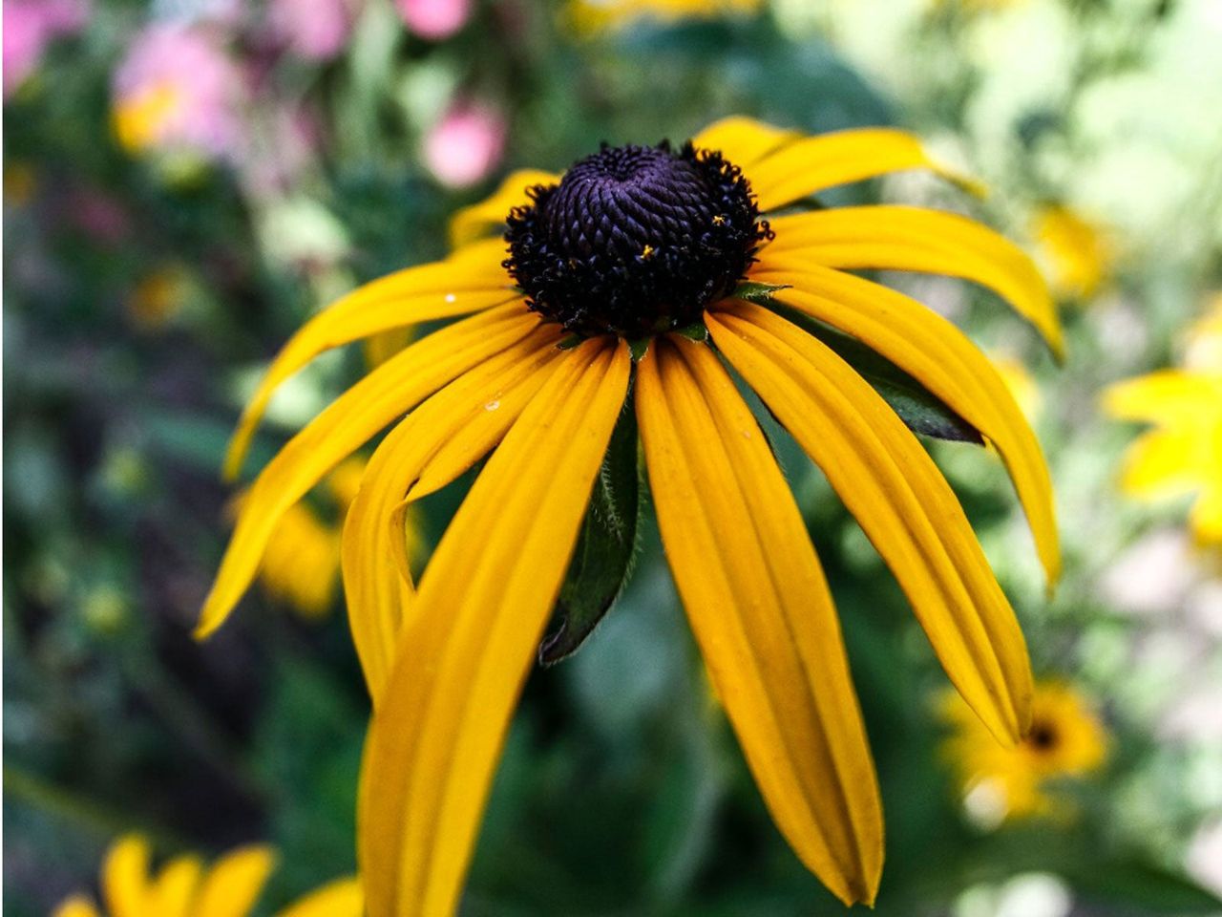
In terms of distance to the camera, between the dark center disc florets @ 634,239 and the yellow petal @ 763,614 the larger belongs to the dark center disc florets.
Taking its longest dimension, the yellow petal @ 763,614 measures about 35 mm.
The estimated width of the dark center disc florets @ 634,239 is 19 mm.
